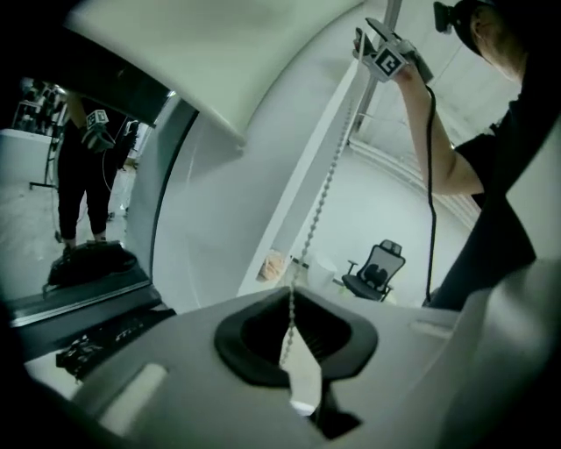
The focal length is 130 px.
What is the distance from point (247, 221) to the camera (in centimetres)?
23.9

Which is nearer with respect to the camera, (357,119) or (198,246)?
(198,246)

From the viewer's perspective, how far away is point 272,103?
8.70 inches

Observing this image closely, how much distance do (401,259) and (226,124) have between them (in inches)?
84.05

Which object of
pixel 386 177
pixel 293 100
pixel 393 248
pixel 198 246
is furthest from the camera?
pixel 386 177

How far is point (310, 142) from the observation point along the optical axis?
0.22 m

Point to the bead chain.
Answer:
[320,206]

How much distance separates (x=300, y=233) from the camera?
1.04m

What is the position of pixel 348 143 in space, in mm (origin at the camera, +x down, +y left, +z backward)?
(-1503, -1168, -2124)

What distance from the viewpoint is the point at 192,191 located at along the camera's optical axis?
26.6 centimetres

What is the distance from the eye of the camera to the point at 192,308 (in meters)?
0.28

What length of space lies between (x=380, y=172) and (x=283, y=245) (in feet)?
8.21

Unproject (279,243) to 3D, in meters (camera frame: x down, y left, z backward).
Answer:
(0.162, 0.056, -1.047)

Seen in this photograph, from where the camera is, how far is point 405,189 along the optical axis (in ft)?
6.95

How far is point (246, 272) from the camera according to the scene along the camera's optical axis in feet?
0.80

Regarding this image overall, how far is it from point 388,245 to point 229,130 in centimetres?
212.0

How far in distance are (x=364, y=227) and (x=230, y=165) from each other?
2.64 meters

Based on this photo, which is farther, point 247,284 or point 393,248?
point 393,248
